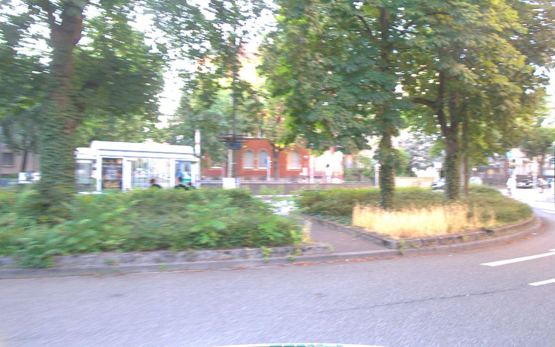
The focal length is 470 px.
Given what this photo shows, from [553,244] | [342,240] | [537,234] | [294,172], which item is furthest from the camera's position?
[294,172]

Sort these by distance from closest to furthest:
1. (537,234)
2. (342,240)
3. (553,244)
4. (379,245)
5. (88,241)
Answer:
1. (88,241)
2. (379,245)
3. (342,240)
4. (553,244)
5. (537,234)

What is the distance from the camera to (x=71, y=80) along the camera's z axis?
9.63 meters

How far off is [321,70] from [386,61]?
120 inches

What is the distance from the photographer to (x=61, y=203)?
931cm

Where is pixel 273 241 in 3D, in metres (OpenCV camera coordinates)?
(-0.17, 1.26, 8.74)

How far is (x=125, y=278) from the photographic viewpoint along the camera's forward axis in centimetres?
710

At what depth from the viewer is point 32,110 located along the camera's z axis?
9.25 metres

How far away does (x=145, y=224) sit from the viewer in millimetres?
8547

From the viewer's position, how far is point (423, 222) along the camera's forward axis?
35.2 feet

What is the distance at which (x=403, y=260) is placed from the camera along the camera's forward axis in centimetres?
894

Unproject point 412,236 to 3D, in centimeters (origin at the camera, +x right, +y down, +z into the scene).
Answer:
(292, 140, 1040)

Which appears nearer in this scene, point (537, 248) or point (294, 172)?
point (537, 248)

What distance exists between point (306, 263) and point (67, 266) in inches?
158

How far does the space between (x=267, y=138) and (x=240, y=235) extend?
49590 mm

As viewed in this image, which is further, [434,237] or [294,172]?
[294,172]

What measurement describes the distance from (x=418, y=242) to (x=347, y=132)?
2860mm

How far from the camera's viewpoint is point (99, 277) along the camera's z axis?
7.10m

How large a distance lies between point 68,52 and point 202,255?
16.2 ft

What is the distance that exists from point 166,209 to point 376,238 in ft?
15.3

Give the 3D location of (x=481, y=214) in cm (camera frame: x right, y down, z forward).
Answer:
(611, 127, 1432)

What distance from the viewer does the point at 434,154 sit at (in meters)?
20.7

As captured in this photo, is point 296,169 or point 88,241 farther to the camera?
point 296,169
